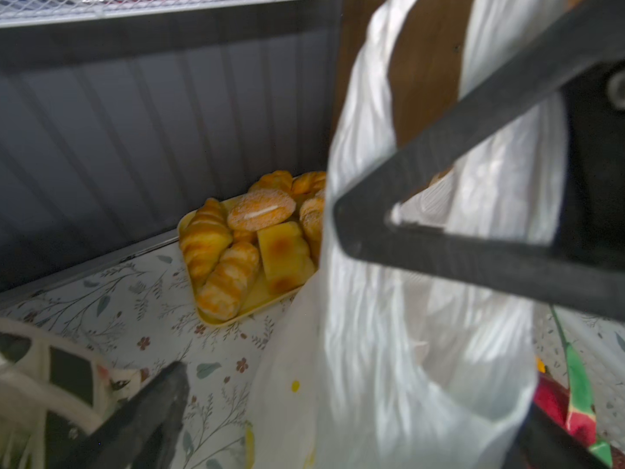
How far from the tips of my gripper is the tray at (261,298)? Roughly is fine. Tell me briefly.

The tray at (261,298) is 15 in away.

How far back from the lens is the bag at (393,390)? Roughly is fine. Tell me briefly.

It's about 3 in away.

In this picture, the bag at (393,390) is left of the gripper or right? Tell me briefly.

Easy: right.

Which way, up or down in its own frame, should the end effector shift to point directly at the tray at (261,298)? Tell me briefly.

Move the gripper down.

